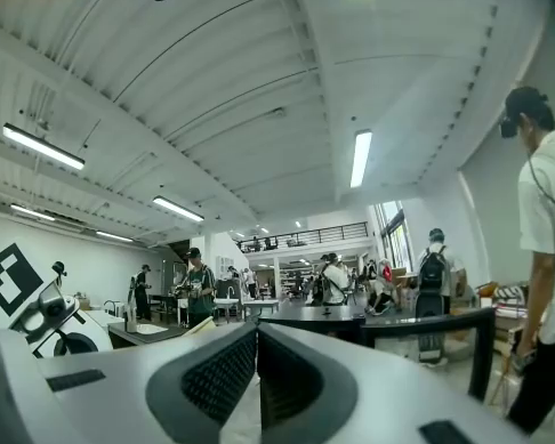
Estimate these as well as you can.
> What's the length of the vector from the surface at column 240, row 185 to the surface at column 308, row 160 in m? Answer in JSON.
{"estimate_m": 1.20}
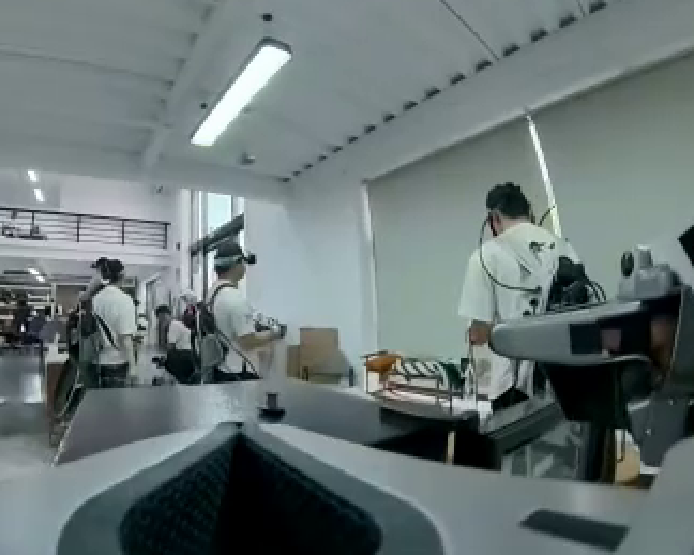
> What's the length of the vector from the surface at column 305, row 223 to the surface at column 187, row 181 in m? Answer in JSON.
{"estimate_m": 1.47}
